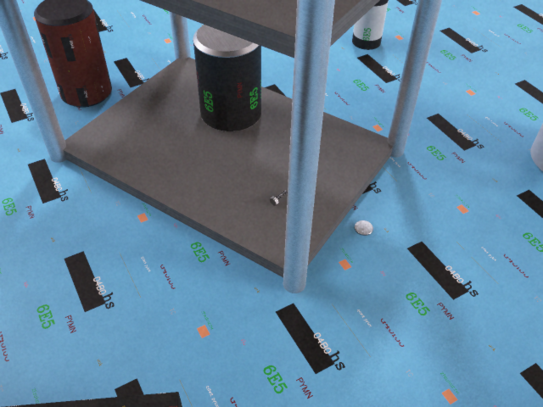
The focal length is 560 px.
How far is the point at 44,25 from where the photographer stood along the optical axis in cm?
63.0

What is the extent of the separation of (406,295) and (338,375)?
0.353 feet

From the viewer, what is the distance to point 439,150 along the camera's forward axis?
2.197 ft

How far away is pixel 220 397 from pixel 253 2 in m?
0.309

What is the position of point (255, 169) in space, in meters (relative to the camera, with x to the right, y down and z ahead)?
(-0.017, -0.038, 0.622)

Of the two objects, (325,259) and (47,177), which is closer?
(325,259)

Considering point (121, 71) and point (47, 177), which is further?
point (121, 71)

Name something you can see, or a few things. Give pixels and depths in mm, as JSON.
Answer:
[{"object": "can", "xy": [74, 51], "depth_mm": 653}, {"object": "coin", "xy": [363, 227], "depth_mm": 585}]

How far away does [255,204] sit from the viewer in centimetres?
58.6

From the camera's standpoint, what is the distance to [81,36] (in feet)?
2.121

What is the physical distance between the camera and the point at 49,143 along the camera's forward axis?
2.053ft

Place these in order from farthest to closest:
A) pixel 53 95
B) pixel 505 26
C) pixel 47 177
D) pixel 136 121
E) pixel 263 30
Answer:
pixel 505 26
pixel 53 95
pixel 136 121
pixel 47 177
pixel 263 30

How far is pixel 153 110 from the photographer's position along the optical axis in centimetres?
68.9

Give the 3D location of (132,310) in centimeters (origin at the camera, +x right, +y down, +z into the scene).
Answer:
(-12.8, 9.9, 51.6)

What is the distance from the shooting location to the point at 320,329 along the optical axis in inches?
19.92

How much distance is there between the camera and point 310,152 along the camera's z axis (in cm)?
39.8

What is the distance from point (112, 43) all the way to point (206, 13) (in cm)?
48.7

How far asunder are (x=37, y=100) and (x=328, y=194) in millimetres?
320
